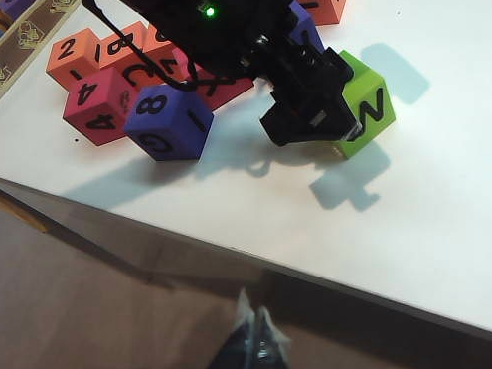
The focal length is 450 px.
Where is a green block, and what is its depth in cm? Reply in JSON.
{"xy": [367, 97], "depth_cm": 32.3}
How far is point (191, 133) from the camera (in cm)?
40.4
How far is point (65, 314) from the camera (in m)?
1.331
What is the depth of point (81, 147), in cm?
48.6
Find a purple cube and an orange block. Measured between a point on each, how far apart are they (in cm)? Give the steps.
Purple cube: pixel (168, 123), depth ≈ 37.6 cm
Orange block: pixel (76, 54), depth ≈ 49.8 cm
Gap across the image ≈ 15.9 cm
Depth gap = 49.8 - 37.6 = 12.2 cm
Total distance = √(gap across the image² + depth gap²) = √(15.9² + 12.2²) = 20.0 cm
